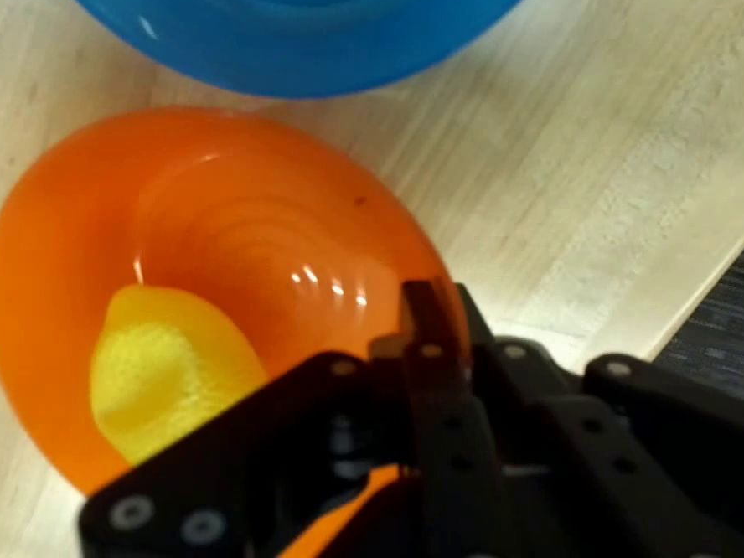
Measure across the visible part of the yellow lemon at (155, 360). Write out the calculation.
Physical span ~ 4.4 cm
Endpoints: (90, 402), (226, 315)
Span in the image = sqrt((226 - 90)**2 + (402 - 315)**2) = 161 px
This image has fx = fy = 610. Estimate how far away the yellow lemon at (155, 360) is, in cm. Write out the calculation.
Depth = focal length * physical span / span in the image = 610 * 4.4 / 161 = 16.7 cm
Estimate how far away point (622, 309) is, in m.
0.20
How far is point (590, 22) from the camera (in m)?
0.17
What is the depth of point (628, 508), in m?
0.08
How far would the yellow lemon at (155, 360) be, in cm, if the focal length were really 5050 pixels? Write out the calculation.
Depth = focal length * physical span / span in the image = 5050 * 4.4 / 161 = 138.0 cm
